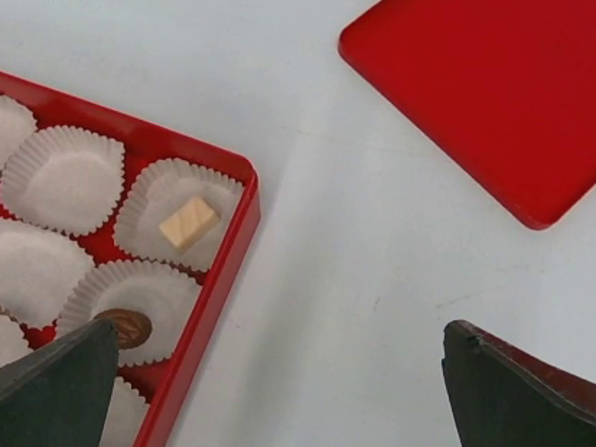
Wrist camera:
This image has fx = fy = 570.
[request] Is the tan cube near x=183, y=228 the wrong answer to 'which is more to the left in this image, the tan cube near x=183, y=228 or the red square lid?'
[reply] No.
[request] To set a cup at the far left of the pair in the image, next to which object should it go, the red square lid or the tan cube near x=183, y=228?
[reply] The tan cube.
